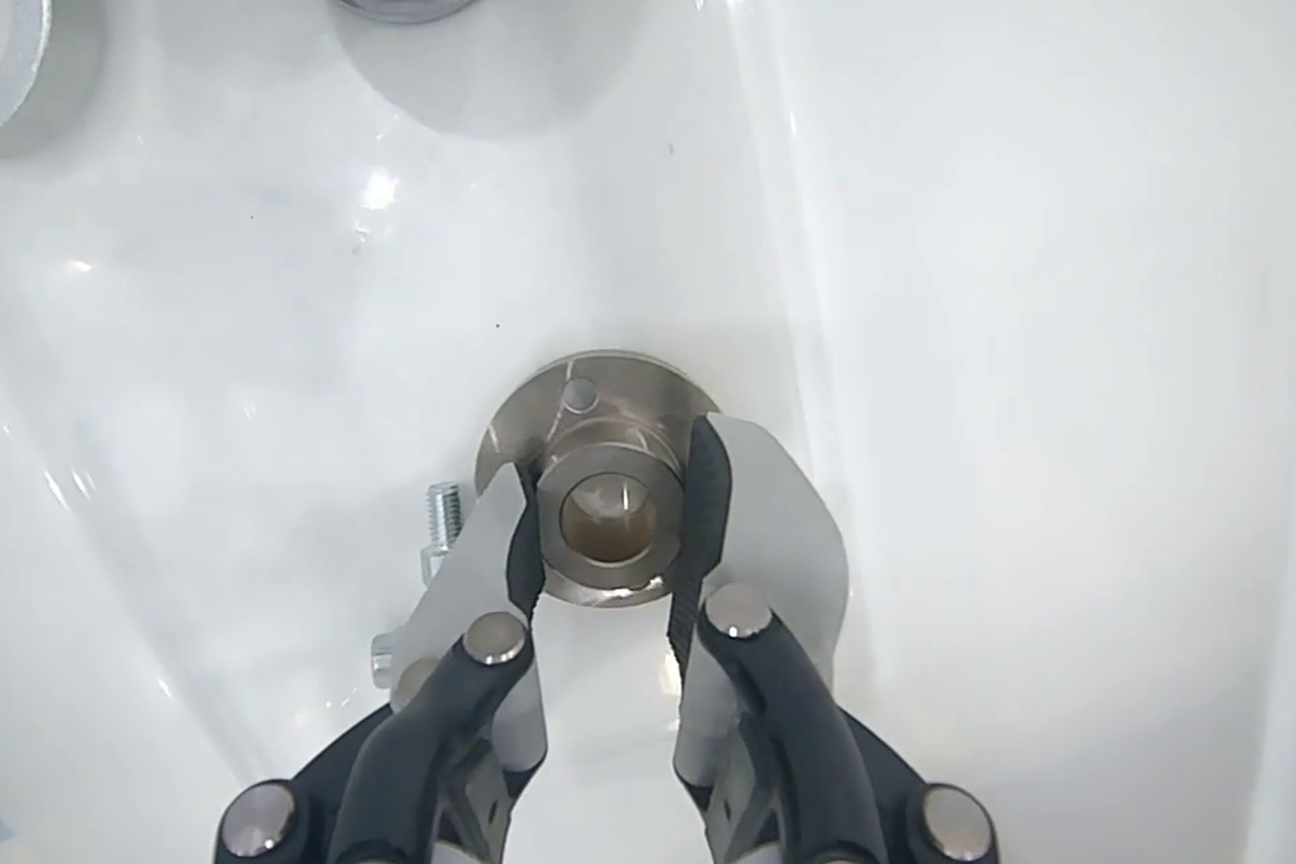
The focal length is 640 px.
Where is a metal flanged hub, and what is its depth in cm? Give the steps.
Location: (604, 423)
Opposite edges: (554, 595), (616, 352)
Apparent size = sqrt((616 - 554)^2 + (595 - 352)^2) = 251 px
Real size: about 4.9 cm
Distance from the camera = focal length * real size / apparent size = 640 * 4.9 / 251 = 12.5 cm
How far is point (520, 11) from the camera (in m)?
0.12
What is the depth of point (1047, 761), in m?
0.16
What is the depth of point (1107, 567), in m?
0.15
